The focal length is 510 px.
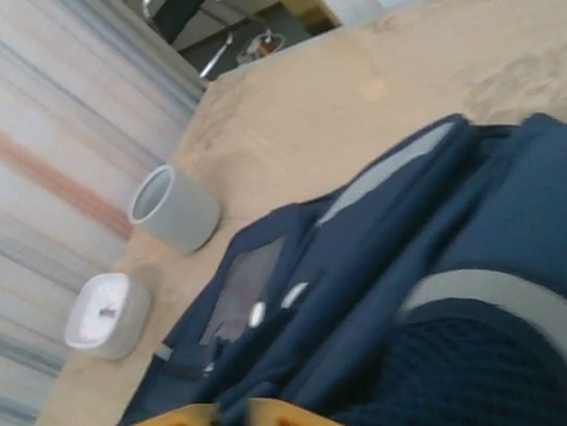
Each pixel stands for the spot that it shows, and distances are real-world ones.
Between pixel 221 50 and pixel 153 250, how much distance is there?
261.2cm

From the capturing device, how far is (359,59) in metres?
0.548

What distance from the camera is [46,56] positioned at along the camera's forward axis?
687mm

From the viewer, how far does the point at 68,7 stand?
707 millimetres

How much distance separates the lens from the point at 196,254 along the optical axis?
554 mm

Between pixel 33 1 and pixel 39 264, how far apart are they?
358 millimetres

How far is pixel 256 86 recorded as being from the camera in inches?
26.69

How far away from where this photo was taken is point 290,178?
515 millimetres

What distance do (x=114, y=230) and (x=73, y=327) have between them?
21.9cm

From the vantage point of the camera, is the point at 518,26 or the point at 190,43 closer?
the point at 518,26

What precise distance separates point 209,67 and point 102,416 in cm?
273.3

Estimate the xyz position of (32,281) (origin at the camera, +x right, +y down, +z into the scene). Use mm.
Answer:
(-345, 94, 666)

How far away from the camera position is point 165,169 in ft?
1.794

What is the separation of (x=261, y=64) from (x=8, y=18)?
34.1 cm

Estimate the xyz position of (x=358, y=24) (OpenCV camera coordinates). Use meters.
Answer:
(0.082, -0.208, 0.586)

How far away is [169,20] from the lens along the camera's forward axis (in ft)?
8.623

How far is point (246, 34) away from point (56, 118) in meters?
2.432

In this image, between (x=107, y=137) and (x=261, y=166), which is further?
(x=107, y=137)

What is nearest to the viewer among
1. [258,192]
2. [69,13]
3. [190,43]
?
[258,192]

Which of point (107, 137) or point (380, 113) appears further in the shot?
point (107, 137)

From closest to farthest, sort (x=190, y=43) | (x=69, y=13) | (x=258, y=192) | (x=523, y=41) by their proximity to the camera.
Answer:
(x=523, y=41) → (x=258, y=192) → (x=69, y=13) → (x=190, y=43)

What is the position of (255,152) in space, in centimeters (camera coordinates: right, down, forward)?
(-3.3, -6.9, 58.9)

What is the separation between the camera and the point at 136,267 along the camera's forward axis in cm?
63.6
